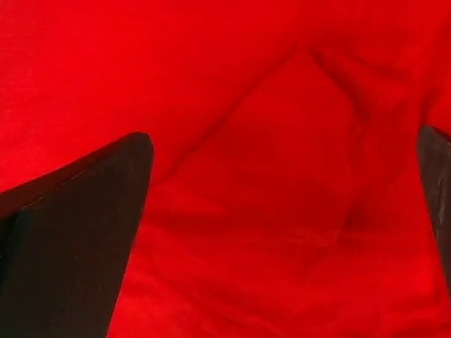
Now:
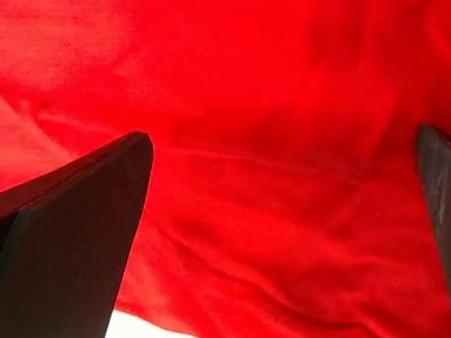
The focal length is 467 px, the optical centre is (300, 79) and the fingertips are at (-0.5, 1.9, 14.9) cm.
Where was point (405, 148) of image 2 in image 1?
[359, 223]
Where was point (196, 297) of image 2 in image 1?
out of view
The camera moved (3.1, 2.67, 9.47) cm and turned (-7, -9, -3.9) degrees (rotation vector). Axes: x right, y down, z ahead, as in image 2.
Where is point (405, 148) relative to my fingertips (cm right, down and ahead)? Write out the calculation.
Same point in image 1: (359, 223)
Lens distortion: small
Corrected for the turn = (359, 223) rotated by (7, 9, 3.9) degrees = (425, 172)
Shift in y = 172 - 148 = 24 px
Pixels from centre = 172 - 79 = 93 px
Depth = (focal length * move down - pixels from centre * move ahead) / shift = (467 * 2.67 - 93 * 9.47) / 24 = (1246.89 - 880.71) / 24 = 366.18 / 24 = 15.3 cm
Right of the camera = (x - centre x) * depth / focal length = (405 - 300) * 15.3 / 467 = 3.4 cm
Down from the camera = (y - centre y) * depth / focal length = (148 - 79) * 15.3 / 467 = 2.3 cm
From the fingertips = (right, down, depth) - fingertips = (3.4, 2.3, 15.3) - (-0.5, 1.9, 14.9) = (3.9, 0.4, 0.4) cm
Between the fingers? maybe
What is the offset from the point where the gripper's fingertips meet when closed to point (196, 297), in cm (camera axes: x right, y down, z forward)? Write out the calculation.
Same point in image 1: out of view, so can't triangulate
Depth by eye: about 19.6 cm
Right of the camera = (x - centre x) * depth / focal length = (196 - 300) * 19.6 / 467 = -4.4 cm
Down from the camera = (y - centre y) * depth / focal length = (297 - 79) * 19.6 / 467 = 9.1 cm
From the fingertips = (right, down, depth) - fingertips = (-4.4, 9.1, 19.6) - (-0.5, 1.9, 14.9) = (-3.9, 7.2, 4.7) cm
Between the fingers? no
